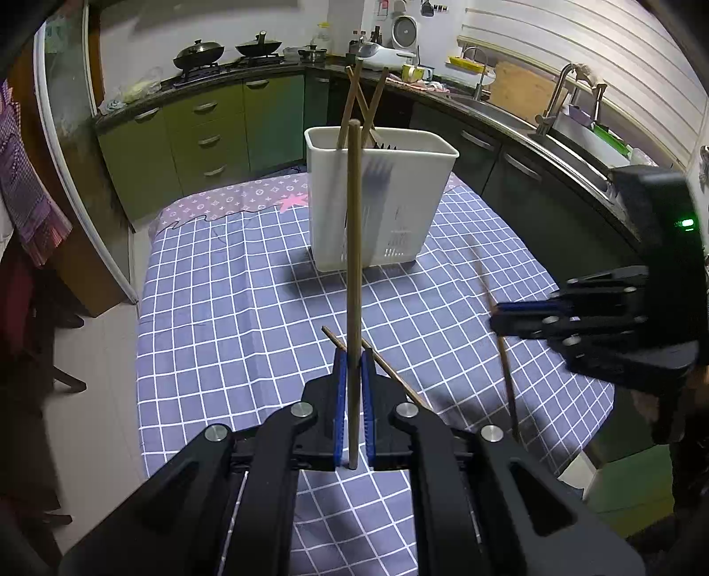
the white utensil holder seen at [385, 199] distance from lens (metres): 0.255
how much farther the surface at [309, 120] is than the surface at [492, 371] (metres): 1.225
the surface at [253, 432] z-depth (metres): 0.073
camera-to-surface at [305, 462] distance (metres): 0.067
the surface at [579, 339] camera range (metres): 0.106
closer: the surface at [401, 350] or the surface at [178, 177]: surface at [401, 350]
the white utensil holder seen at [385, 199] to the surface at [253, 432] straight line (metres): 0.234
